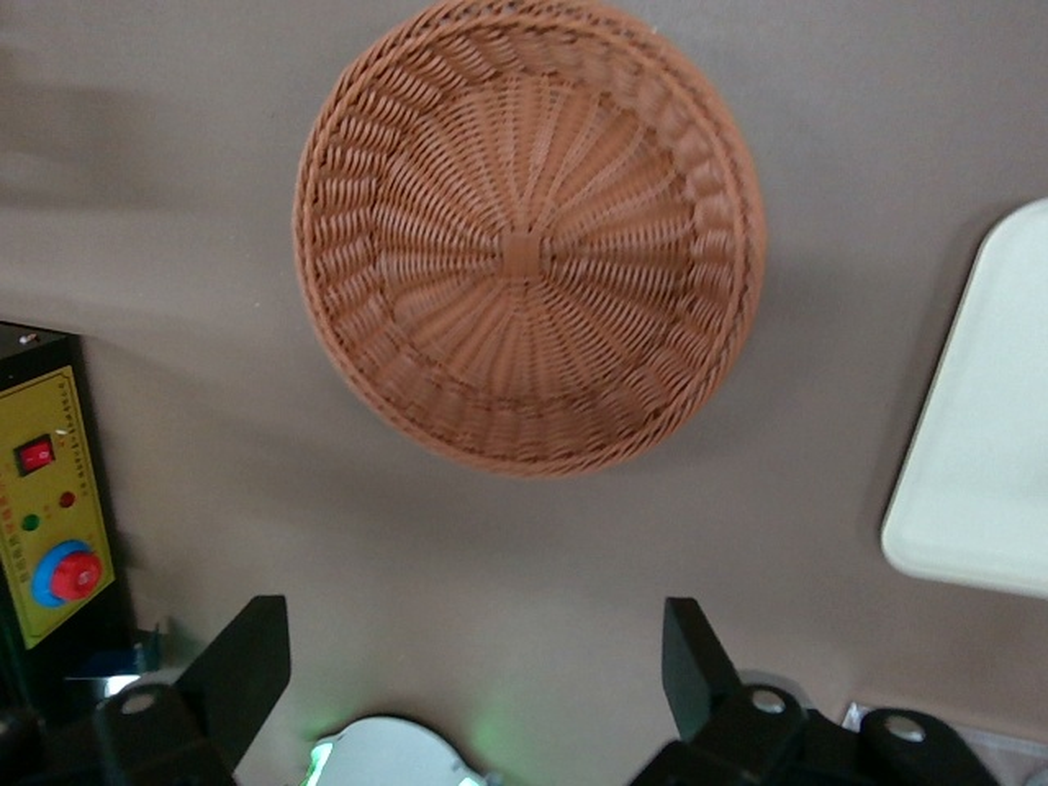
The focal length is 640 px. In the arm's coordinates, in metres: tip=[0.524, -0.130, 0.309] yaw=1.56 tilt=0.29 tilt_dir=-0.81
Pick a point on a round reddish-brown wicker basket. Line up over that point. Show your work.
Round reddish-brown wicker basket: at (529, 220)
Going straight down, the gripper lands at: (597, 326)
Gap right in the image ~ -0.047 m
Gap up in the image ~ 0.069 m
Image right, in the arm's axes = (cos(yaw), sin(yaw)) = (cos(1.56), sin(1.56)) = (0.011, 1.000)
Image up, in the arm's axes = (-sin(yaw), cos(yaw)) = (-1.000, 0.011)
Move = gap right * image right + gap up * image up = -0.047 * (0.011, 1.000) + 0.069 * (-1.000, 0.011) = (-0.070, -0.046) m
Target = tip + move = (0.524, -0.130) + (-0.070, -0.046) = (0.454, -0.176) m
Distance to move = sqrt((-0.070)**2 + (-0.046)**2) = 0.084 m
Lined up before moving (within 0.02 m)? 0.084 >= 0.02, so no
